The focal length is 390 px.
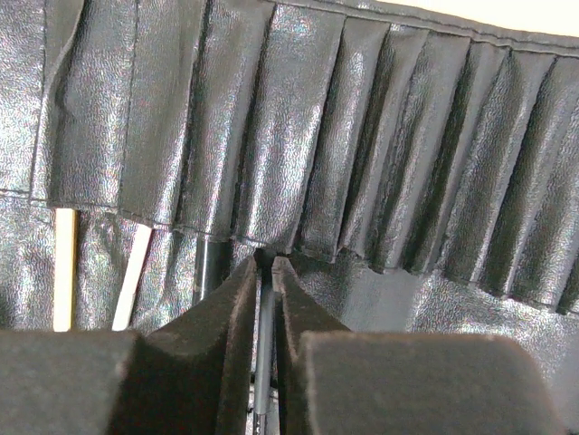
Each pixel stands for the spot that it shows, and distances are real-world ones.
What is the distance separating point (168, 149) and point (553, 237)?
0.140m

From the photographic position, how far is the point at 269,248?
0.146m

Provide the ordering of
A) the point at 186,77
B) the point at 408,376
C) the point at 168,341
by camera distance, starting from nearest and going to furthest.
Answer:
the point at 408,376
the point at 168,341
the point at 186,77

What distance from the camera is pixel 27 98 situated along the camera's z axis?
0.136m

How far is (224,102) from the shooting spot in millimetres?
132

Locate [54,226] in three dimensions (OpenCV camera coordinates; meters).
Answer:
(-0.092, 0.003, 0.150)

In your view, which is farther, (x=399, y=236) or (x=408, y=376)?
(x=399, y=236)

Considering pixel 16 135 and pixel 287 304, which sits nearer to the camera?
pixel 287 304

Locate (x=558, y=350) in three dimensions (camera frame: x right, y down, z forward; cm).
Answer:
(10.4, 5.1, 15.1)

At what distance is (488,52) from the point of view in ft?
0.418

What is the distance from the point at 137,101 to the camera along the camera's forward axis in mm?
136

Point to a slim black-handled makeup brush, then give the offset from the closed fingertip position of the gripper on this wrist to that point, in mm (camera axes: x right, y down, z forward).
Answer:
(264,362), offset (-2, 41, 12)

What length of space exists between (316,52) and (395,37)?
0.087ft

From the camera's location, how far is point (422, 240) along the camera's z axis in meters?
0.145

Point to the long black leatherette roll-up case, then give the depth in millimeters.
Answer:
(410,136), 135 millimeters

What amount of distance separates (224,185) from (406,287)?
0.079 metres

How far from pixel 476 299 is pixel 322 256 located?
0.062m

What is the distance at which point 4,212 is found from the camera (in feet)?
0.490

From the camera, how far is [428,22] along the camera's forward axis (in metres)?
0.125
